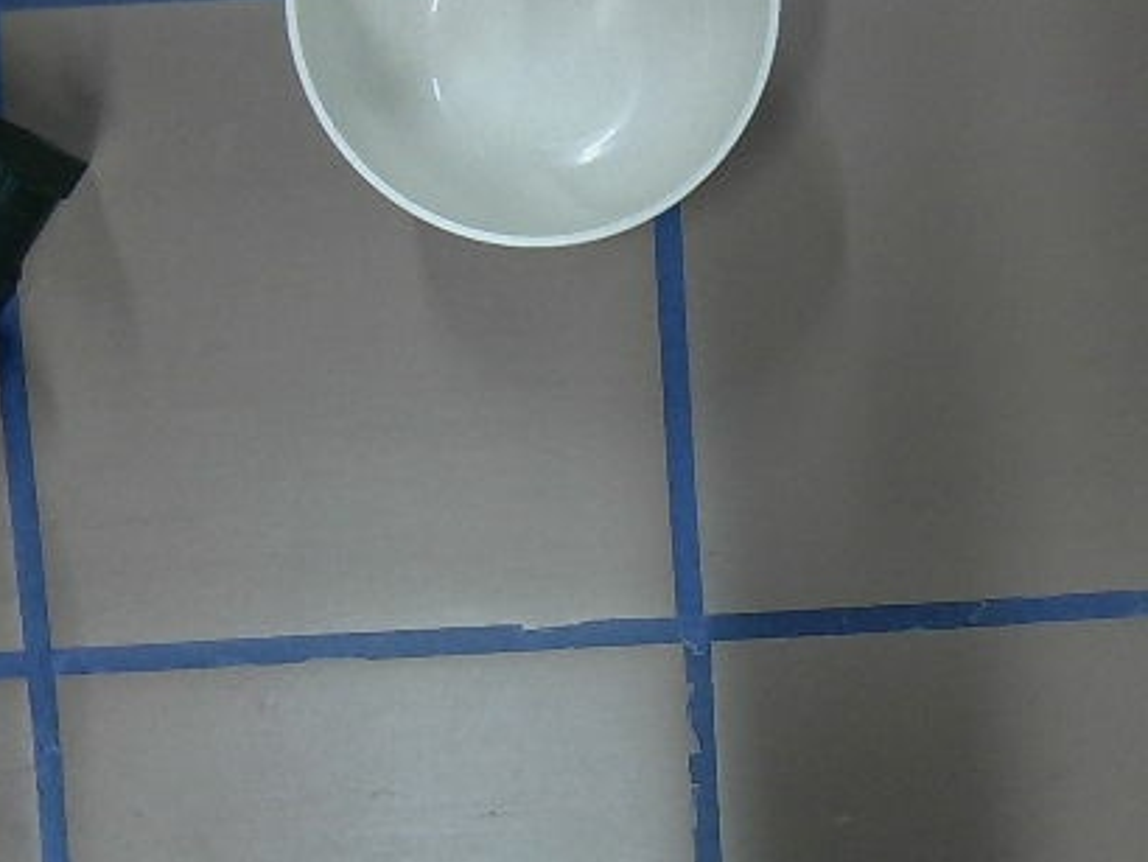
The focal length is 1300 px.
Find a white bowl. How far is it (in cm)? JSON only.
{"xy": [536, 37], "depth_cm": 45.2}
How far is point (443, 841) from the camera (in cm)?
47.9
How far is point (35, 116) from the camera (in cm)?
45.9
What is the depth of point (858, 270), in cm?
46.7
